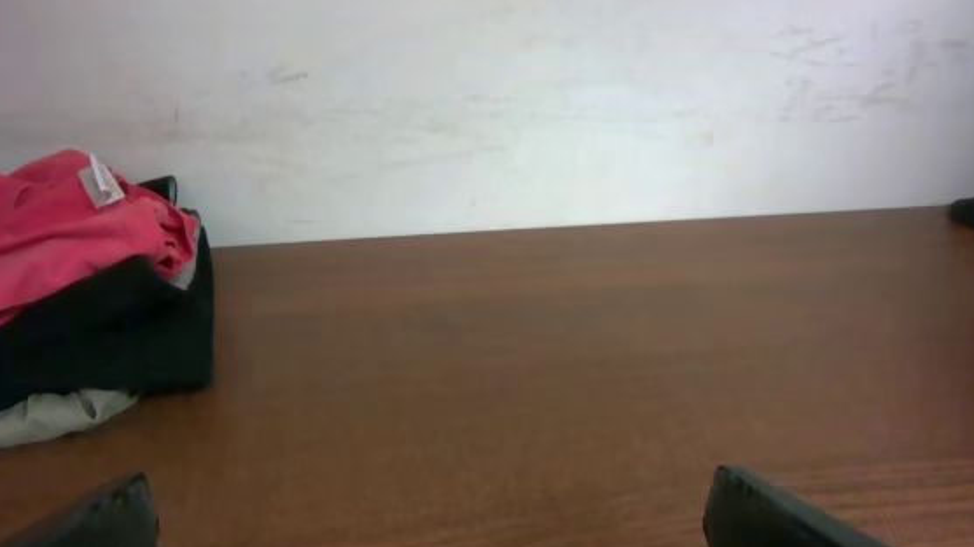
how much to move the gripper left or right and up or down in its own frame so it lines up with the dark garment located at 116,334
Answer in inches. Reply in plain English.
Aligning the claw with the dark garment located at 116,334 in gripper coordinates takes 8.5 inches left and 4.6 inches down.

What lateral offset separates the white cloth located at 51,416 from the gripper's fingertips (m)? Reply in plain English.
In the left-right direction, the white cloth located at 51,416 is displaced from the claw by 0.230 metres left.

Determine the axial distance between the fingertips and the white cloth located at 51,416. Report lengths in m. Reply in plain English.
Along the tool axis, the white cloth located at 51,416 sits beyond the tool tip by 0.200 metres.

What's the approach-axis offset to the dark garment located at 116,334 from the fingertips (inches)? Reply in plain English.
Depth-wise, along the approach, the dark garment located at 116,334 lies in front of the fingers by 10.2 inches.

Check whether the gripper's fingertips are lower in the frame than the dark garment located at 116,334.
Yes.

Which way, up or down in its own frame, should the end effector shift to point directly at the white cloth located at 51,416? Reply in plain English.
In gripper coordinates, pointing straight at the white cloth located at 51,416 requires the gripper to move down.

